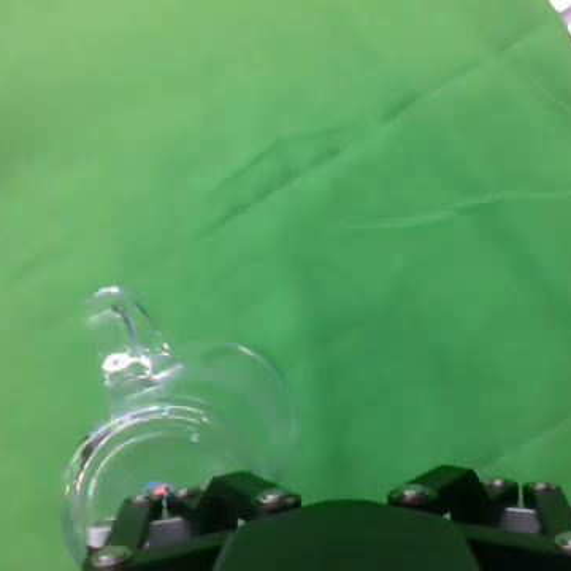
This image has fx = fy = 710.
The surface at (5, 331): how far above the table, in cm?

It's 0.0 centimetres up.

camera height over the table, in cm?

The camera is at 38.0 centimetres.

